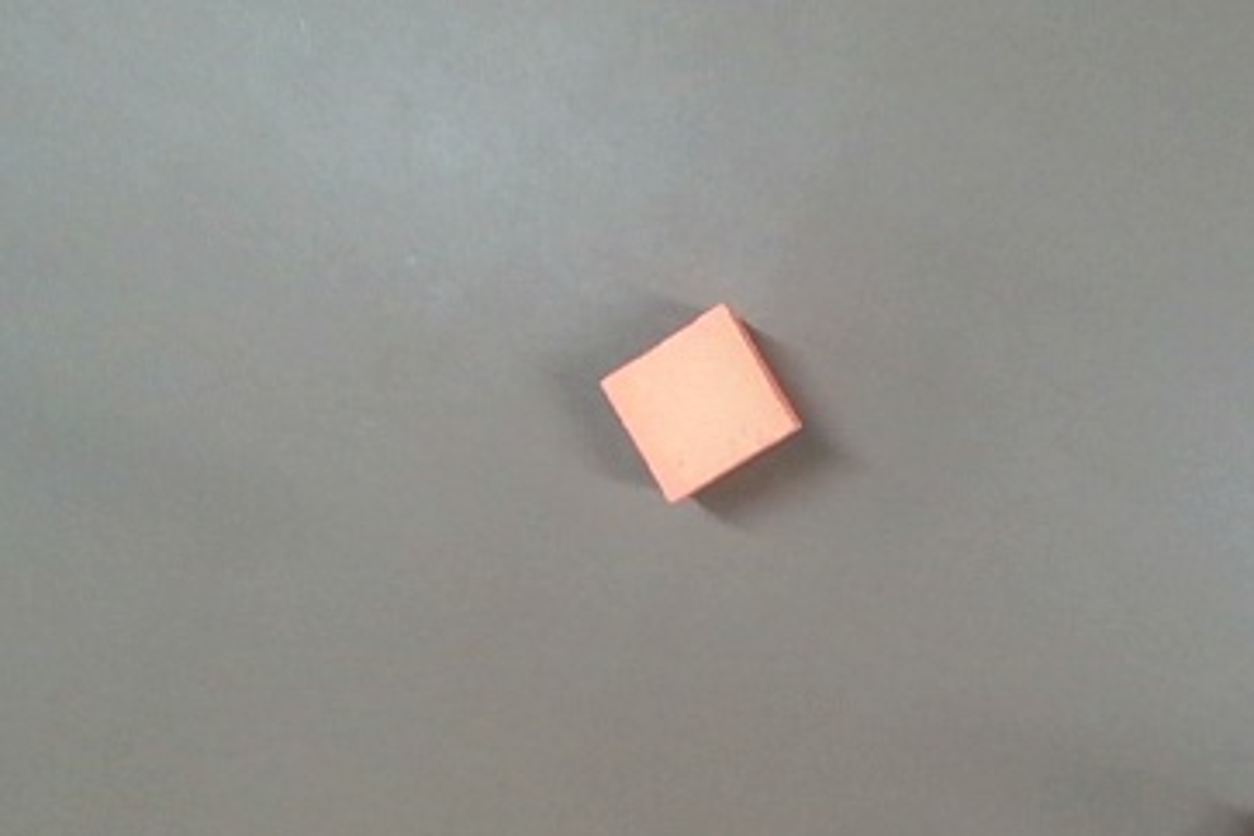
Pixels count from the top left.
- Give me the range from the camera to the orange block located at (699,402).
- 55.8 cm
- Planning a pinch grasp: is the orange block located at (699,402) narrower than the 3 cm finger gap? Write 1 for yes and 0 for no.
- 0
